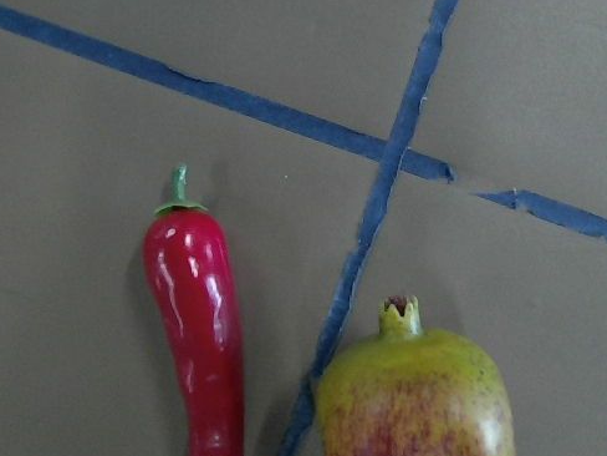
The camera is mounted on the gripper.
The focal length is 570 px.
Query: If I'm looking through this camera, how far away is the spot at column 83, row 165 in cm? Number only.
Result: 26.2
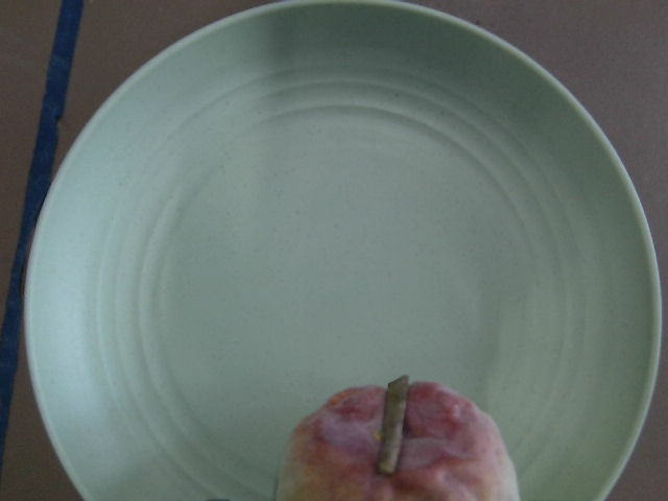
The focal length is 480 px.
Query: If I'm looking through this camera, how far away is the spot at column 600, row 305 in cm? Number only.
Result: 17.8
